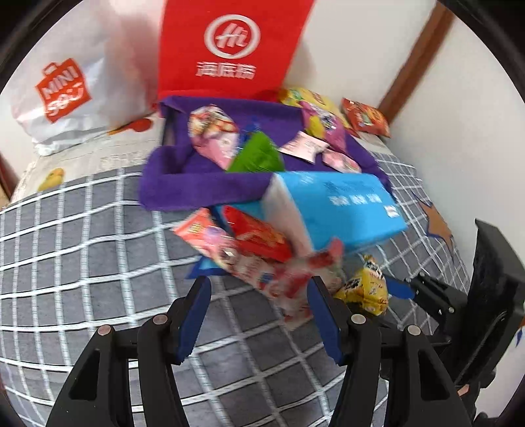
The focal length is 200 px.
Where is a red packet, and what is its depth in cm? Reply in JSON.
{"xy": [256, 236], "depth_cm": 15.1}
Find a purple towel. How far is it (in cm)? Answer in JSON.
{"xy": [179, 180], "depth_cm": 17.4}
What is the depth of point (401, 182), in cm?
37.3
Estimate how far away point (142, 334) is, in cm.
6.1
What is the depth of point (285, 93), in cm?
36.3
